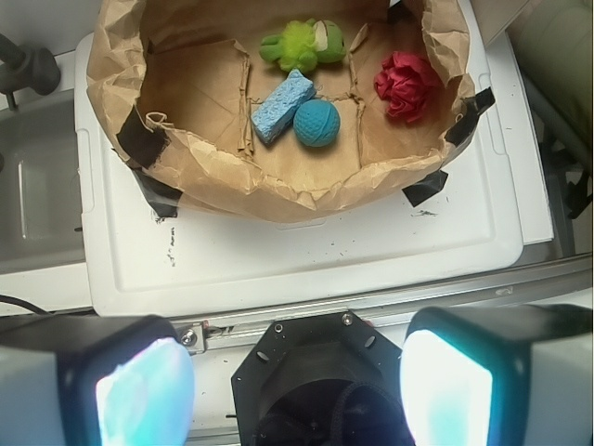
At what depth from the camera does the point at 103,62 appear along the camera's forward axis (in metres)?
0.178

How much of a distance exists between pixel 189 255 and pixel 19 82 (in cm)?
24.7

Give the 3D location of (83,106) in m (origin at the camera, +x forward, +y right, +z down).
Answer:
(0.286, -0.195, -0.119)

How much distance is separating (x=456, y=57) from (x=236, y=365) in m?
0.285

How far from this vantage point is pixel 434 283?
0.265m

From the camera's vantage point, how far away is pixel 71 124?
0.959ft

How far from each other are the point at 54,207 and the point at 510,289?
43.7cm

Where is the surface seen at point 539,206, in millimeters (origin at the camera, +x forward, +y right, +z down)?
(268, 240, -19)

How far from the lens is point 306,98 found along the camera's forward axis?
265 millimetres

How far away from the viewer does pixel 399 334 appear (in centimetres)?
26.3

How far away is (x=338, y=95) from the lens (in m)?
0.280

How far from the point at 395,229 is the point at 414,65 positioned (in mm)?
132

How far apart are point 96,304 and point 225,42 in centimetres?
27.0

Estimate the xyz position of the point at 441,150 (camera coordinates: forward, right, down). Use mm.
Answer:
(158, 84, -41)

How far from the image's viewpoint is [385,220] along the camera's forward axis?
0.270 meters

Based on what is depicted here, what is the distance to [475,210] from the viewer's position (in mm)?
268

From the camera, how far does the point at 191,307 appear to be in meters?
0.270

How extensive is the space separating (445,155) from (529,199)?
184mm
